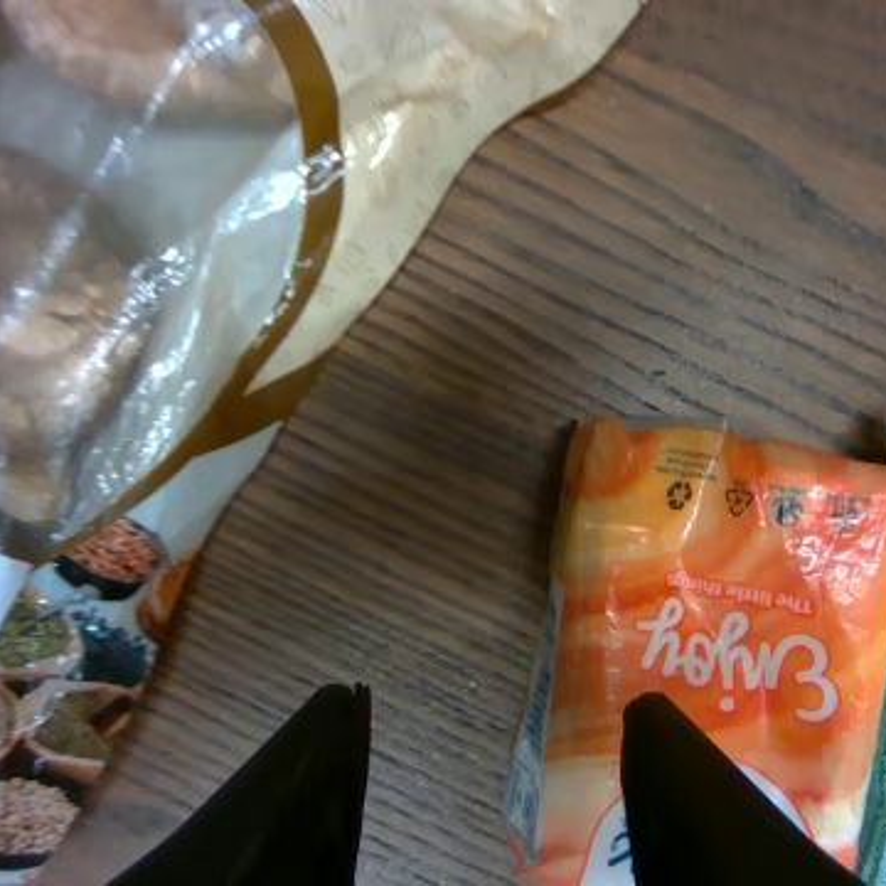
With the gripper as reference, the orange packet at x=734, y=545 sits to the right.
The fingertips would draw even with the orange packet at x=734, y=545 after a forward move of 3 centimeters.
